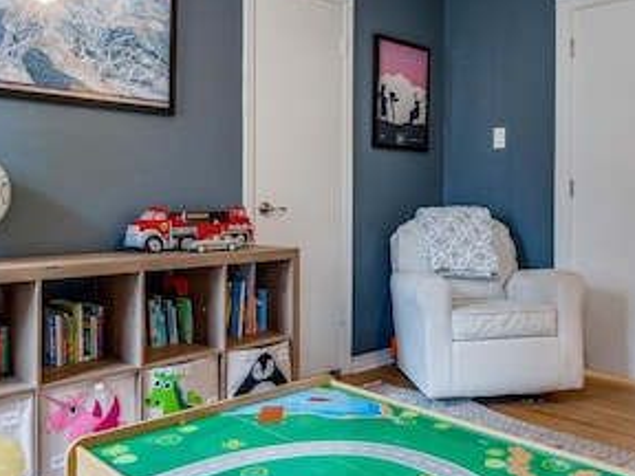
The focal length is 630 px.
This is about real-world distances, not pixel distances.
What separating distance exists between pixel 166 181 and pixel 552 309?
6.02ft

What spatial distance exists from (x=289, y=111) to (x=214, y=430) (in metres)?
1.88

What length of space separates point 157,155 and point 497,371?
5.80ft

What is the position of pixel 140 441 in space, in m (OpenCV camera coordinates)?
(-0.41, 0.48, 1.59)

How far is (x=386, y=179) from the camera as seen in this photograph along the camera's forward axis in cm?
365

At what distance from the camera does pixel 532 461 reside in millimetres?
1393

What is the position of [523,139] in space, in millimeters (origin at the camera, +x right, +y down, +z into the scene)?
(1229, -585, 3583)

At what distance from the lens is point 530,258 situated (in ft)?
11.9

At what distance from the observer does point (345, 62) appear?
336 cm

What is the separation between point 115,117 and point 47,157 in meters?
0.31

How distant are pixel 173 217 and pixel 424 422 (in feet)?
4.40

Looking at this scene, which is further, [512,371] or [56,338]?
[512,371]

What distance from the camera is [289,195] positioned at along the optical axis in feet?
10.4

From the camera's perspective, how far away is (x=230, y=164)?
2942 millimetres

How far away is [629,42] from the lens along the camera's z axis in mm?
3115

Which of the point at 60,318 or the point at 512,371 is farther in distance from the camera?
the point at 512,371

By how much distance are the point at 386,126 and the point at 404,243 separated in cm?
69

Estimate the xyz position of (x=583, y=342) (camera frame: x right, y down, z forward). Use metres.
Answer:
(1.39, 0.54, 3.17)

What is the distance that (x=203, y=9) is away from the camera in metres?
2.80

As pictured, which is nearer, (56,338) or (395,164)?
(56,338)

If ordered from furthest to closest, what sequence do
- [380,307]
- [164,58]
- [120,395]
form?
[380,307], [164,58], [120,395]

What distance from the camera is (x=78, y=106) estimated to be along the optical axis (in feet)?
8.12

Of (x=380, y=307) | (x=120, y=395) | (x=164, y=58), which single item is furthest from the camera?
(x=380, y=307)
